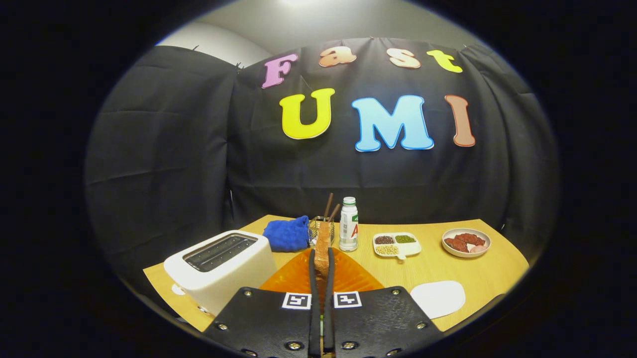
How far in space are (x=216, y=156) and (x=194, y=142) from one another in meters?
0.205

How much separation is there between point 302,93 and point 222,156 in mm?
687

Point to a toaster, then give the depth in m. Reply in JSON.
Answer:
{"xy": [221, 266], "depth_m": 0.181}

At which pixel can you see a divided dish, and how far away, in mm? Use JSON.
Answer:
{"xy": [396, 244], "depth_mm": 479}

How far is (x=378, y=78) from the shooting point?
1.965 ft

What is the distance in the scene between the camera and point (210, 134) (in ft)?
2.692

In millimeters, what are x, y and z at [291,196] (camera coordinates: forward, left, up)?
(830, 165, -66)

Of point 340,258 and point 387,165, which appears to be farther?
point 387,165

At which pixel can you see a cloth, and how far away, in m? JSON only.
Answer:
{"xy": [287, 233], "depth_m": 0.518}

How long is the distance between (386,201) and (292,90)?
0.837 metres

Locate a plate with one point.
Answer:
[353, 276]

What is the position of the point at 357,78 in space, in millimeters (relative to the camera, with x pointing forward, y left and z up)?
(638, -171, 621)

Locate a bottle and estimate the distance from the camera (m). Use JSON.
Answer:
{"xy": [348, 224], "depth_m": 0.471}

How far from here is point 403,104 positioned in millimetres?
582

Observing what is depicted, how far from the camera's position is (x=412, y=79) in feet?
1.762

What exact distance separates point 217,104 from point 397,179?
122.7 cm

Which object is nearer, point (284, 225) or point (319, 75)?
point (284, 225)

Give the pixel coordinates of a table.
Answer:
(477, 276)

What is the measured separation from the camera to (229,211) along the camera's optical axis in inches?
39.12

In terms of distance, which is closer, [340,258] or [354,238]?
[340,258]

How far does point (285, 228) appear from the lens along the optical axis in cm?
54.6

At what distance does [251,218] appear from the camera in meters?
0.959

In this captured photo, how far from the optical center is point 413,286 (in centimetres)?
27.8
